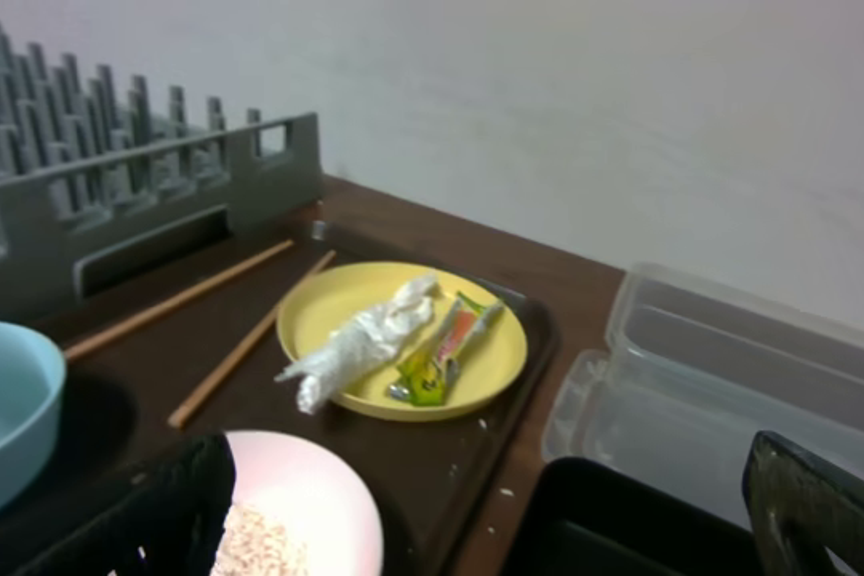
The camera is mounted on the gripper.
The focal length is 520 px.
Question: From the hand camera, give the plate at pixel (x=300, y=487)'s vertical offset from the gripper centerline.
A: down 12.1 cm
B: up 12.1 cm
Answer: A: down 12.1 cm

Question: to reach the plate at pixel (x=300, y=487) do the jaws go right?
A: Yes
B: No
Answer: B: No

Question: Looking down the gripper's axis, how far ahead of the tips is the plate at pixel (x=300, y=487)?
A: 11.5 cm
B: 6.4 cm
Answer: A: 11.5 cm

